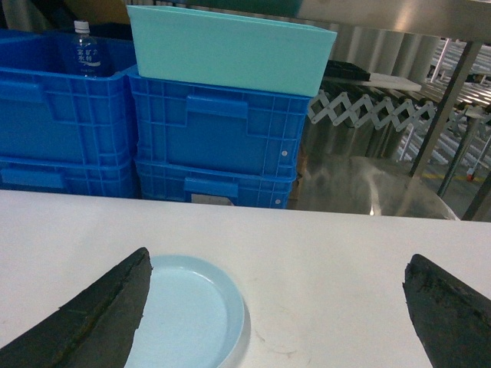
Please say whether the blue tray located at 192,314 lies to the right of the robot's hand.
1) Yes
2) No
2

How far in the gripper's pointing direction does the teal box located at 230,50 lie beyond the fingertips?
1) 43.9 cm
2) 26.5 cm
1

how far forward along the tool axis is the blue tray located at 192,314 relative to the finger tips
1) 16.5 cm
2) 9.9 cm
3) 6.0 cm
1

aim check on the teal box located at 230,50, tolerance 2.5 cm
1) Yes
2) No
2

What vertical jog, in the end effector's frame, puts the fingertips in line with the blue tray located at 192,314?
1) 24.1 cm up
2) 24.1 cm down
2

